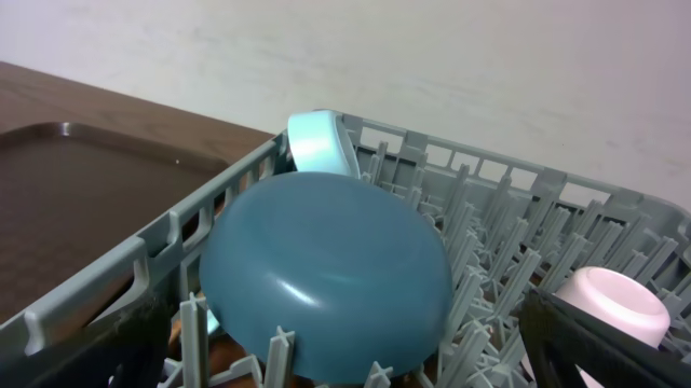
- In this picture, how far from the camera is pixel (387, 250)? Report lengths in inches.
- 9.6 in.
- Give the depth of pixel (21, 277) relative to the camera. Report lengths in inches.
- About 11.3 in from the camera.
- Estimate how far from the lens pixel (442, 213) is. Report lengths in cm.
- 48.3 cm from the camera.
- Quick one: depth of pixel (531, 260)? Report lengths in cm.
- 30.0 cm from the camera.
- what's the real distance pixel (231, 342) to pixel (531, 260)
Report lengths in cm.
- 25.7 cm or so.
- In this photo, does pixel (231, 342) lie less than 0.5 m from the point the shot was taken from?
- yep
